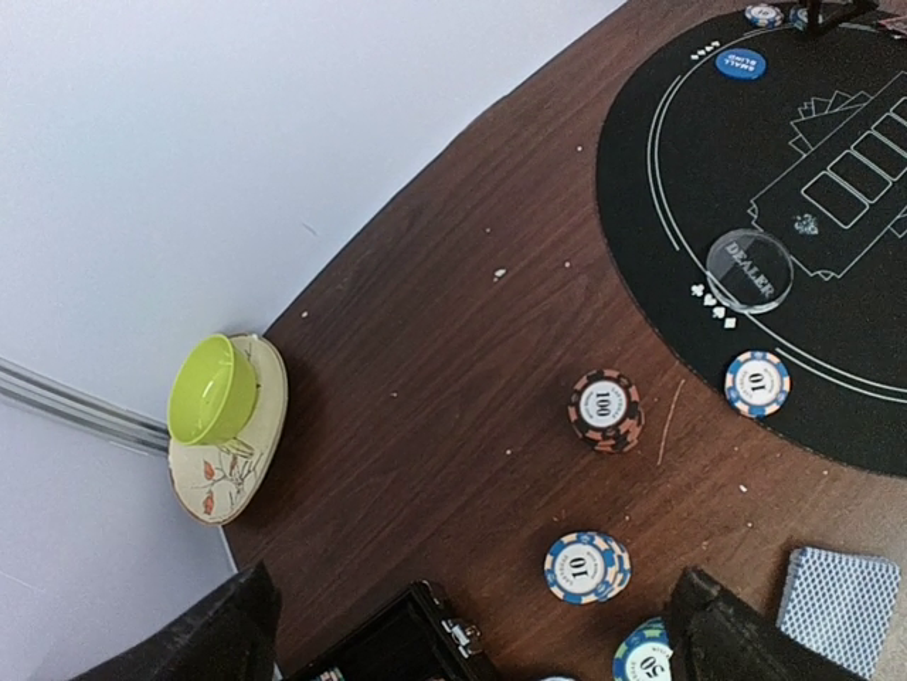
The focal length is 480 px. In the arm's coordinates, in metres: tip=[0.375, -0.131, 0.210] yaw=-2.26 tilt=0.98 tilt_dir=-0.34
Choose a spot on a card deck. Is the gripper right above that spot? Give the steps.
Card deck: at (839, 607)
Spot straight below the gripper: (616, 582)
Gap right in the picture ≈ 0.122 m
Gap up in the picture ≈ -0.033 m
Picture right, in the arm's axes = (cos(yaw), sin(yaw)) = (cos(-2.26), sin(-2.26)) = (-0.636, -0.772)
Picture up, in the arm's axes = (-sin(yaw), cos(yaw)) = (0.772, -0.636)
Move = gap right × picture right + gap up × picture up = 0.122 × (-0.636, -0.772) + (-0.033) × (0.772, -0.636) = (-0.103, -0.073) m
Goal = tip + move = (0.375, -0.131) + (-0.103, -0.073) = (0.272, -0.204) m
Length of the move = √((-0.103)² + (-0.073)²) = 0.126 m
Lined up (within 0.02 m)? 0.126 ≥ 0.02, so no
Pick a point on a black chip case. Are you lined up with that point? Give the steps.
Black chip case: at (411, 639)
Spot straight below the gripper: (616, 582)
Gap right in the picture ≈ -0.131 m
Gap up in the picture ≈ -0.035 m
Picture right, in the arm's axes = (cos(yaw), sin(yaw)) = (cos(-2.26), sin(-2.26)) = (-0.636, -0.772)
Picture up, in the arm's axes = (-sin(yaw), cos(yaw)) = (0.772, -0.636)
Move = gap right × picture right + gap up × picture up = -0.131 × (-0.636, -0.772) + (-0.035) × (0.772, -0.636) = (0.056, 0.123) m
Goal = tip + move = (0.375, -0.131) + (0.056, 0.123) = (0.431, -0.008) m
Length of the move = √(0.056² + 0.123²) = 0.135 m
Lined up (within 0.02 m)? 0.135 ≥ 0.02, so no
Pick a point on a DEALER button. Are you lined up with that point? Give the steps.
DEALER button: at (750, 268)
Spot straight below the gripper: (616, 582)
Gap right in the picture ≈ 0.112 m
Gap up in the picture ≈ 0.179 m
Picture right, in the arm's axes = (cos(yaw), sin(yaw)) = (cos(-2.26), sin(-2.26)) = (-0.636, -0.772)
Picture up, in the arm's axes = (-sin(yaw), cos(yaw)) = (0.772, -0.636)
Move = gap right × picture right + gap up × picture up = 0.112 × (-0.636, -0.772) + 0.179 × (0.772, -0.636) = (0.067, -0.200) m
Goal = tip + move = (0.375, -0.131) + (0.067, -0.200) = (0.442, -0.331) m
Length of the move = √(0.067² + (-0.200)²) = 0.211 m
Lined up (within 0.02 m)? 0.211 ≥ 0.02, so no
